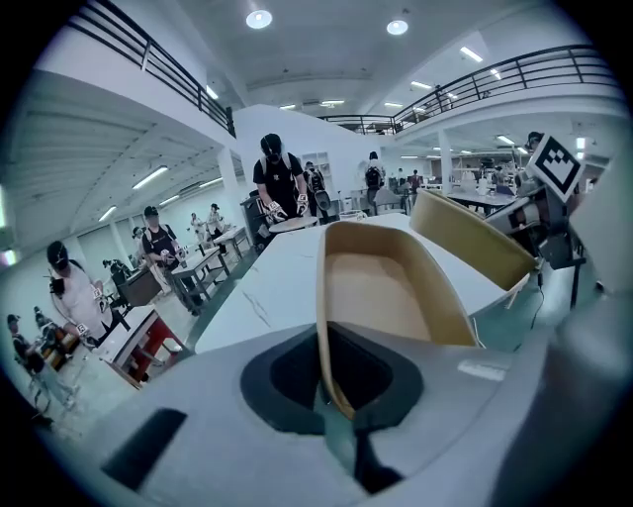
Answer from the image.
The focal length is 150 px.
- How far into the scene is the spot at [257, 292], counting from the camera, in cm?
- 33.4 centimeters
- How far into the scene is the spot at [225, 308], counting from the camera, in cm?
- 29.2 centimeters
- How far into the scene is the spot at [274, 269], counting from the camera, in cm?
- 43.1 centimeters
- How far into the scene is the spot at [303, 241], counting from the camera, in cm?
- 62.5 centimeters
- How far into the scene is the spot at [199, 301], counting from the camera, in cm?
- 183.1 centimeters
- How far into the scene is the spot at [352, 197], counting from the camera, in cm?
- 400.1 centimeters
